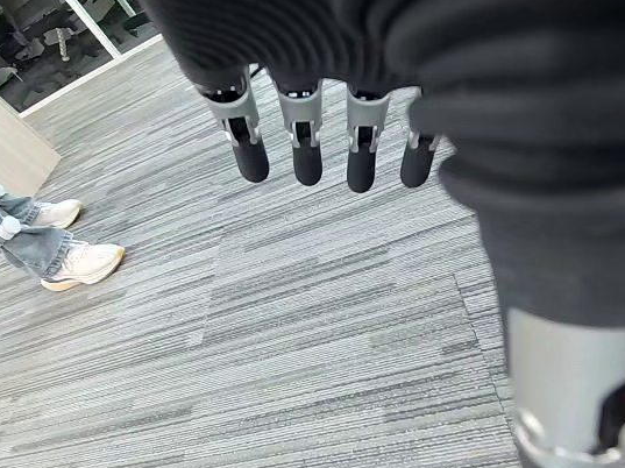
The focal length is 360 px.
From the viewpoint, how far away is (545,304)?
0.199 ft

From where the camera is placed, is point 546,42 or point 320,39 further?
point 320,39

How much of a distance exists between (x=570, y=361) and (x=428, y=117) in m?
0.05

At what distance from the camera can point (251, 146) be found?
15.2 centimetres

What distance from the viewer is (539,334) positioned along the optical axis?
6.4 cm

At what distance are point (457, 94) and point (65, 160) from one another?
1.56 m

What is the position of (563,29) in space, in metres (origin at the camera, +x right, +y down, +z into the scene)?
(0.031, -0.025, 0.046)

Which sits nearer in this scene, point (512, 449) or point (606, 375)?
point (606, 375)

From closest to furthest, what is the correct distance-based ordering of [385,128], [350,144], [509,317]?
[509,317] < [350,144] < [385,128]

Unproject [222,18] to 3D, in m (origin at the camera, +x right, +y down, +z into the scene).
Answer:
(-0.018, -0.043, 0.077)

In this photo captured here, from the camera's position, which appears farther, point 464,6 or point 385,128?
point 385,128

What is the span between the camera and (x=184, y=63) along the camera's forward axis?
0.310ft

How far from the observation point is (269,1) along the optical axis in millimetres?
73

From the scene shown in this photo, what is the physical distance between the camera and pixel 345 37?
0.08m

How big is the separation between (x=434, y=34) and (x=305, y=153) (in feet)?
0.39

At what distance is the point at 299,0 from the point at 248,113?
0.07m

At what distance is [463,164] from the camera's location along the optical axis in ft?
0.21

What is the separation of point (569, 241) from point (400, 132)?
65.4cm

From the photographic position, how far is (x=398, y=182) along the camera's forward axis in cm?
61.8

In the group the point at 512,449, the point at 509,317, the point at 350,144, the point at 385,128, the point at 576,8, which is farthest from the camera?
the point at 385,128

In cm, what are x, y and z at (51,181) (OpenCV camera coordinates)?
(-86.0, -17.2, 124.7)

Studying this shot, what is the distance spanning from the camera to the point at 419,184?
0.18 m

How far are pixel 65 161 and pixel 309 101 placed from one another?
1461mm
